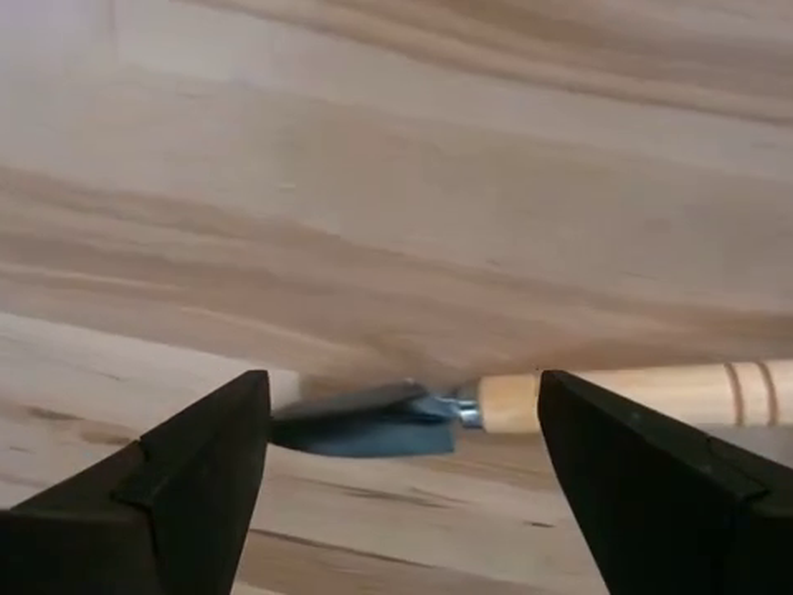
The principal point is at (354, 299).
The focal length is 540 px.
Q: Relative to the point where the closed fingertips meet, find the position of the blade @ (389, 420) along the camera axes x right, y down, z forward. Give the answer in mm.
A: -3, 19, 58
Q: Please provide the x, y, z coordinates, in mm, of the pale turned wooden handle in a frame centered at the closed fingertips of the gripper and aligned with the camera (x right, y down, z forward).
A: 100, 6, 33
